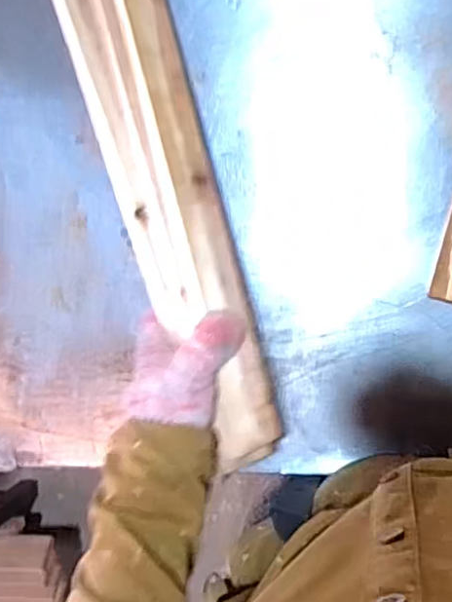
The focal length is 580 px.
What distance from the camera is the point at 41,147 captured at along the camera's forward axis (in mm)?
520

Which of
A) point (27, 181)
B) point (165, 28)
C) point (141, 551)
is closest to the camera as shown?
point (141, 551)

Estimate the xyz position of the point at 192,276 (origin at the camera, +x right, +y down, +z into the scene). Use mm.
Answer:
(-24, -19, 428)

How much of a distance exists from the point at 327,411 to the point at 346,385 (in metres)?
0.027

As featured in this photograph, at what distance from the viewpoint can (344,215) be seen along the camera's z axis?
48.3cm

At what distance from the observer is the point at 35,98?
51.5cm

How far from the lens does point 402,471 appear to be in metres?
0.331

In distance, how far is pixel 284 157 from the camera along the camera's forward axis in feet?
1.602

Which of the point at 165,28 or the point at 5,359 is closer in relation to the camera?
the point at 165,28

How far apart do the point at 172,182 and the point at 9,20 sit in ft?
0.773

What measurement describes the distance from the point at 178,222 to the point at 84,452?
236mm

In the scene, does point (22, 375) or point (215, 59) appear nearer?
point (215, 59)

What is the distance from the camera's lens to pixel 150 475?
38.2cm

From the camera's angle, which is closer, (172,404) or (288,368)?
(172,404)

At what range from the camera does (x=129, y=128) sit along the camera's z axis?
44.1 centimetres

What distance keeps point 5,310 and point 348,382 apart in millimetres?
307

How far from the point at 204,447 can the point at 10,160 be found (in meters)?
0.309

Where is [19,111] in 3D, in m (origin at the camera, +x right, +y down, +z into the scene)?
(-0.180, -0.167, 0.517)

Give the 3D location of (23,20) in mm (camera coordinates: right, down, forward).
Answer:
(-176, -246, 511)

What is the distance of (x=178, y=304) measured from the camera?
1.422 feet

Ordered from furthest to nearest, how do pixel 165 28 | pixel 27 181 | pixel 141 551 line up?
1. pixel 27 181
2. pixel 165 28
3. pixel 141 551

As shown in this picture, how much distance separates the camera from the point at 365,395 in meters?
0.484

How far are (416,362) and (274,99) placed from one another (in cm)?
25.1
